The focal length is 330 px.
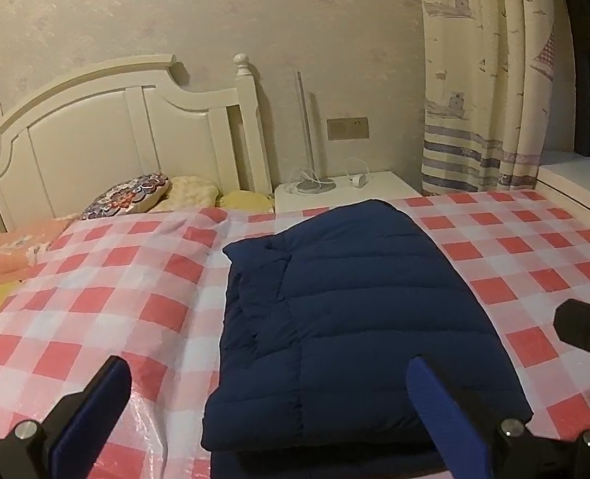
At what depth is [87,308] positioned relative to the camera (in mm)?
390

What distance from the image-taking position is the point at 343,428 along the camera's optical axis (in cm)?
18.1

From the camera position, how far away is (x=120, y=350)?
0.333 metres

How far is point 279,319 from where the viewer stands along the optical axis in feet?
0.860

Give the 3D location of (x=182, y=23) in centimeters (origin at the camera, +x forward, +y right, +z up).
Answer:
(109.4, -43.1, 88.9)

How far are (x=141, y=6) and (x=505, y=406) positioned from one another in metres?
1.584

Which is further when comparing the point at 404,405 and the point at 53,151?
the point at 53,151

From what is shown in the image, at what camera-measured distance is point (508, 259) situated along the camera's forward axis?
470 millimetres

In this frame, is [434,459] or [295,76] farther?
[295,76]

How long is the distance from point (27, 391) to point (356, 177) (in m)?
1.210

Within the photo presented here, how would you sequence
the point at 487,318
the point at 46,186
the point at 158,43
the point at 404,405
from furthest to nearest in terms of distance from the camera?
the point at 46,186 > the point at 158,43 > the point at 487,318 > the point at 404,405

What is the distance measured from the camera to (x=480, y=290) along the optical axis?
1.356 ft

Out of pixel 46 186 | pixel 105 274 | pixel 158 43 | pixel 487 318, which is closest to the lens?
pixel 487 318

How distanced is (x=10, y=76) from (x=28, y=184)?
0.586 m

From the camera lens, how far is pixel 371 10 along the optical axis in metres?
1.119

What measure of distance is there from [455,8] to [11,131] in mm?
1937

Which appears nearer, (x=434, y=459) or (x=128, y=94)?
(x=434, y=459)

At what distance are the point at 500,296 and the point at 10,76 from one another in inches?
78.21

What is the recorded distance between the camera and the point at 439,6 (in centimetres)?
89.0

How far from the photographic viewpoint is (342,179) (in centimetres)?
137.0

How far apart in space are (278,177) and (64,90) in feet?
3.415

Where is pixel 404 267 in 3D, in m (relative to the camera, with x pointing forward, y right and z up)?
(0.302, 0.102, -0.025)

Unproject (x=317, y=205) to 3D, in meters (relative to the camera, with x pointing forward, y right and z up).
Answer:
(1.147, 0.079, 0.118)
